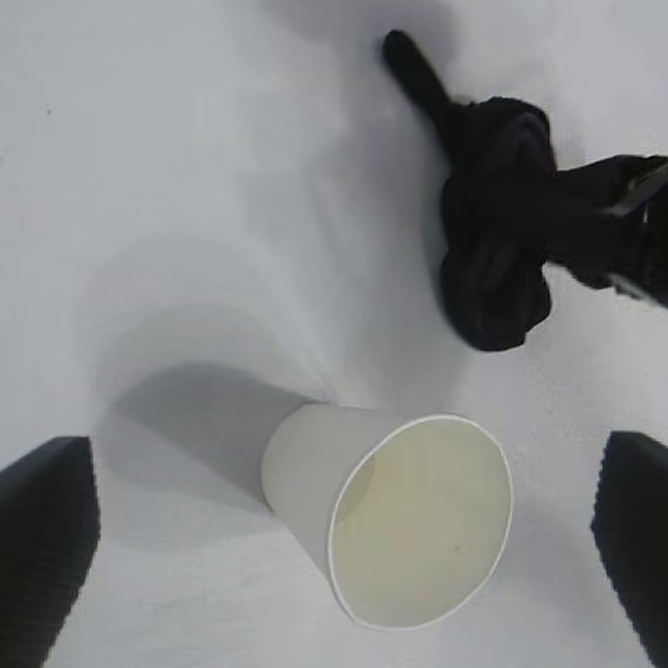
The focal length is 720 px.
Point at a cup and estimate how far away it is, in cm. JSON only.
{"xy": [397, 504], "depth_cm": 27.9}
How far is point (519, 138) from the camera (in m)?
0.30
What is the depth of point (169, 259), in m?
0.26
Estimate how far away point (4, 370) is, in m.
0.23
